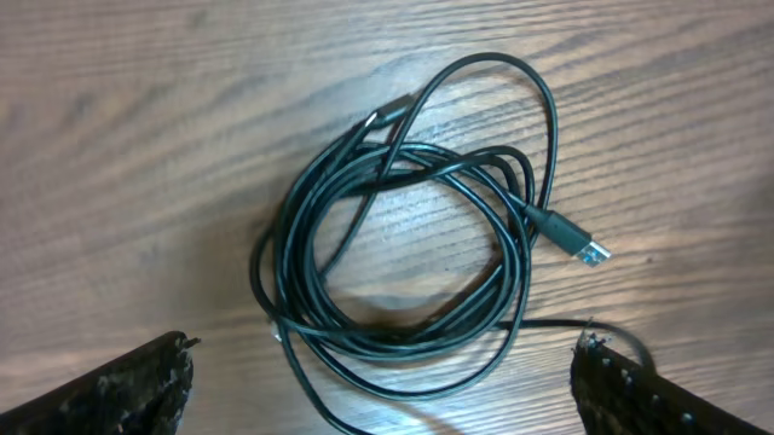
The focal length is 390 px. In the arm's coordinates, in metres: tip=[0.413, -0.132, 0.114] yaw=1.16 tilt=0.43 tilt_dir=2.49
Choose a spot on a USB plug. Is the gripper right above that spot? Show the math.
USB plug: pixel (578, 242)
Going straight down, the gripper lands at: (362, 270)
Offset right in the picture: about 0.117 m
Offset up in the picture: about 0.016 m
Picture right, in the arm's axes = (cos(yaw), sin(yaw)) = (cos(1.16), sin(1.16)) = (0.399, 0.917)
Picture up, in the arm's axes = (-sin(yaw), cos(yaw)) = (-0.917, 0.399)
Move = offset right * picture right + offset up * picture up = 0.117 * (0.399, 0.917) + 0.016 * (-0.917, 0.399) = (0.032, 0.114) m
Target = tip + move = (0.413, -0.132) + (0.032, 0.114) = (0.445, -0.018) m
Length of the move = sqrt(0.032^2 + 0.114^2) = 0.118 m
Lined up (within 0.02 m)? 0.118 >= 0.02, so no
